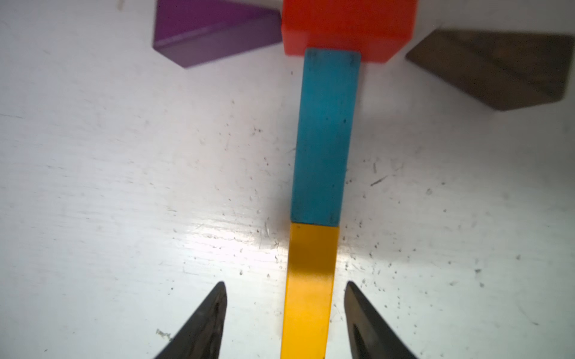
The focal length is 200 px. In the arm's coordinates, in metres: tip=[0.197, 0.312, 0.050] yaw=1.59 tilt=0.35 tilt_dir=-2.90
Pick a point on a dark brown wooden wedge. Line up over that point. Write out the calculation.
Dark brown wooden wedge: pixel (498, 68)
Spot straight below the gripper: (291, 260)
Gap right in the picture ≈ 0.096 m
Gap up in the picture ≈ 0.098 m
Picture right, in the arm's axes = (cos(yaw), sin(yaw)) = (cos(1.59), sin(1.59)) = (-0.019, 1.000)
Picture up, in the arm's axes = (-sin(yaw), cos(yaw)) = (-1.000, -0.019)
Move = gap right * picture right + gap up * picture up = 0.096 * (-0.019, 1.000) + 0.098 * (-1.000, -0.019) = (-0.100, 0.094) m
Goal = tip + move = (0.197, 0.312) + (-0.100, 0.094) = (0.097, 0.406) m
Distance to move = sqrt((-0.100)^2 + 0.094^2) = 0.137 m
Already lined up (within 0.02 m)? 0.137 >= 0.02, so no
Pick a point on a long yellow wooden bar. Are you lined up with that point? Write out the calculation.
Long yellow wooden bar: pixel (311, 280)
Spot straight below the gripper: (291, 260)
Gap right in the picture ≈ 0.013 m
Gap up in the picture ≈ -0.012 m
Picture right, in the arm's axes = (cos(yaw), sin(yaw)) = (cos(1.59), sin(1.59)) = (-0.019, 1.000)
Picture up, in the arm's axes = (-sin(yaw), cos(yaw)) = (-1.000, -0.019)
Move = gap right * picture right + gap up * picture up = 0.013 * (-0.019, 1.000) + (-0.012) * (-1.000, -0.019) = (0.012, 0.013) m
Goal = tip + move = (0.197, 0.312) + (0.012, 0.013) = (0.209, 0.325) m
Distance to move = sqrt(0.012^2 + 0.013^2) = 0.018 m
Lined up (within 0.02 m)? 0.018 < 0.02, so yes
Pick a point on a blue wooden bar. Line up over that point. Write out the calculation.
Blue wooden bar: pixel (325, 137)
Spot straight below the gripper: (291, 260)
Gap right in the picture ≈ 0.018 m
Gap up in the picture ≈ 0.069 m
Picture right, in the arm's axes = (cos(yaw), sin(yaw)) = (cos(1.59), sin(1.59)) = (-0.019, 1.000)
Picture up, in the arm's axes = (-sin(yaw), cos(yaw)) = (-1.000, -0.019)
Move = gap right * picture right + gap up * picture up = 0.018 * (-0.019, 1.000) + 0.069 * (-1.000, -0.019) = (-0.069, 0.017) m
Goal = tip + move = (0.197, 0.312) + (-0.069, 0.017) = (0.128, 0.329) m
Distance to move = sqrt((-0.069)^2 + 0.017^2) = 0.071 m
Already lined up (within 0.02 m)? 0.071 >= 0.02, so no
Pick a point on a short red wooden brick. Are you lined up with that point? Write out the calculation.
Short red wooden brick: pixel (348, 24)
Spot straight below the gripper: (291, 260)
Gap right in the picture ≈ 0.026 m
Gap up in the picture ≈ 0.115 m
Picture right, in the arm's axes = (cos(yaw), sin(yaw)) = (cos(1.59), sin(1.59)) = (-0.019, 1.000)
Picture up, in the arm's axes = (-sin(yaw), cos(yaw)) = (-1.000, -0.019)
Move = gap right * picture right + gap up * picture up = 0.026 * (-0.019, 1.000) + 0.115 * (-1.000, -0.019) = (-0.115, 0.024) m
Goal = tip + move = (0.197, 0.312) + (-0.115, 0.024) = (0.082, 0.336) m
Distance to move = sqrt((-0.115)^2 + 0.024^2) = 0.117 m
Lined up (within 0.02 m)? 0.117 >= 0.02, so no
